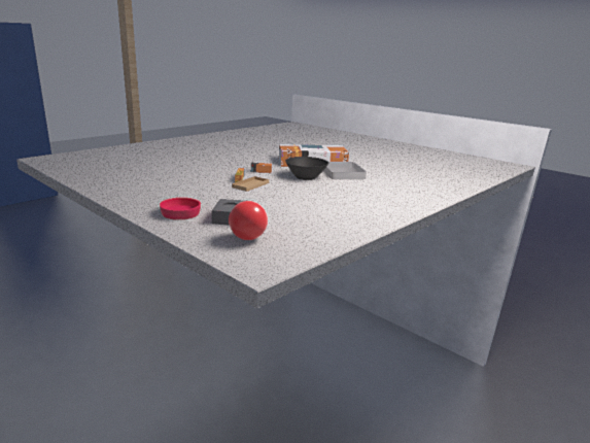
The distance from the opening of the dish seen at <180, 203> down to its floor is 1.6 cm.
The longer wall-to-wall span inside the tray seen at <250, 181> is 8.9 cm.
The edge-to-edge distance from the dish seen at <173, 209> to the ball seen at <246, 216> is 11.0 cm.
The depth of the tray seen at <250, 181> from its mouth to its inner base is 0.8 cm.
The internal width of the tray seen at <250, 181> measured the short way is 4.1 cm.
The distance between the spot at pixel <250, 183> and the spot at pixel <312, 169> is 16.0 cm.
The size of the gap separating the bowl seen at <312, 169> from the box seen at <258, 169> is 4.5 cm.
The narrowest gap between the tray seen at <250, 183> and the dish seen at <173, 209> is 16.5 cm.
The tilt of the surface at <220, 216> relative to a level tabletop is 88 deg.
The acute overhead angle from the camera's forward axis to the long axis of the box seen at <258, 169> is 90 deg.
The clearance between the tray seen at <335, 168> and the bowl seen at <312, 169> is 1.7 cm.
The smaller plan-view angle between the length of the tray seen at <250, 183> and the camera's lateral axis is 58 deg.
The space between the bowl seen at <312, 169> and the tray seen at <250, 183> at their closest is 6.7 cm.
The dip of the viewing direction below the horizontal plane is 21 deg.
